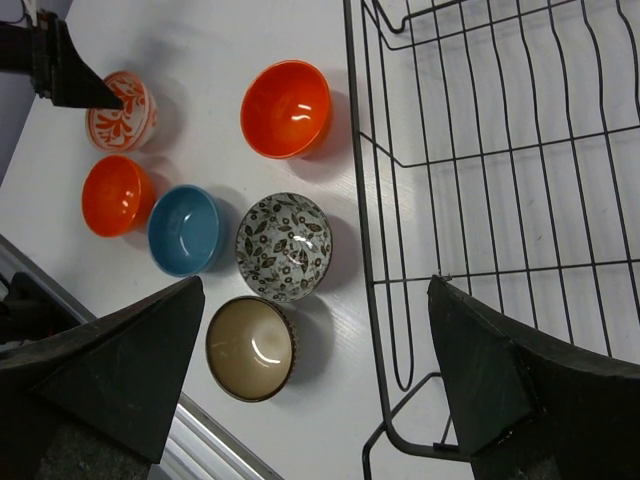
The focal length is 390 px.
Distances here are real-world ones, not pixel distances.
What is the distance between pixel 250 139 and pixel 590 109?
34.6 cm

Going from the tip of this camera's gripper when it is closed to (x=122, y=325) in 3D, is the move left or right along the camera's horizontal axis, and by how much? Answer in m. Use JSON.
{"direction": "left", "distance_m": 0.046}

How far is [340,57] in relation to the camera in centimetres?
47.5

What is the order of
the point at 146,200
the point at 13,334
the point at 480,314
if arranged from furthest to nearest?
the point at 13,334, the point at 146,200, the point at 480,314

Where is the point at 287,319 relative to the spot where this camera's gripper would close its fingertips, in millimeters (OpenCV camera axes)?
(-37, 67, 265)

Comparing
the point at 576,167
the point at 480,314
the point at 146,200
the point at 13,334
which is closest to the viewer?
the point at 480,314

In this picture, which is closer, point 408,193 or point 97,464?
point 97,464

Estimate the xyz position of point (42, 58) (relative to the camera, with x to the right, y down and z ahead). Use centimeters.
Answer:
(-34.9, -21.9, 47.4)

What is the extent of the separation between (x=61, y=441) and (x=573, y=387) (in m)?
0.090

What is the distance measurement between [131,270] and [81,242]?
12.3cm

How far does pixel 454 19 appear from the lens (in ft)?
1.385

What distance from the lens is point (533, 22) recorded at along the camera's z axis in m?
0.391

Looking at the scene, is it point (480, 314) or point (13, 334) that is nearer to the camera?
point (480, 314)

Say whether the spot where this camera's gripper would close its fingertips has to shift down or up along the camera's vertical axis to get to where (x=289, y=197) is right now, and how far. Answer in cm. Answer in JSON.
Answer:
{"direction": "up", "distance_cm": 6.2}

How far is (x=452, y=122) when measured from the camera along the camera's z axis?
41.4 cm

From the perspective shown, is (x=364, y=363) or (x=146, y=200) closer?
(x=364, y=363)

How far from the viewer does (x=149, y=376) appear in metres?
0.107

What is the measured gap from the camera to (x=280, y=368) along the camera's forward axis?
442 millimetres

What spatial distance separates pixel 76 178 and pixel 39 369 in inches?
27.13

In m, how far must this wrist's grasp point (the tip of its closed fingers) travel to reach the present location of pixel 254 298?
0.291

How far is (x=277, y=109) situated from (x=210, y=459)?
445mm

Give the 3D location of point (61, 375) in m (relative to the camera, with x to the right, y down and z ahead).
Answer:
(-0.050, 0.026, 0.073)

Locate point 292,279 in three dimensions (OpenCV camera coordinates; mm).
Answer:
(-41, 48, 457)

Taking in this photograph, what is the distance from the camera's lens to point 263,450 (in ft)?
1.537

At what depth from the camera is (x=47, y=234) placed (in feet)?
2.158

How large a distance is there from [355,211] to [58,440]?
0.392 metres

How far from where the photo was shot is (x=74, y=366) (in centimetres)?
7.6
